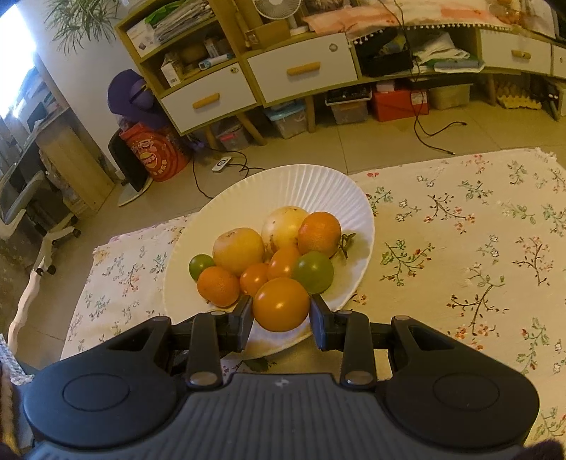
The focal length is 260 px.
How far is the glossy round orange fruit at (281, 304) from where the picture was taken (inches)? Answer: 5.3
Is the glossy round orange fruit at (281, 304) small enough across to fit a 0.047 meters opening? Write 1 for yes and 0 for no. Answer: 1
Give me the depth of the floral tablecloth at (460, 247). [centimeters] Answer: 19.5
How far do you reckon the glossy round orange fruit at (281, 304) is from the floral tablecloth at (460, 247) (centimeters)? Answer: 17.3
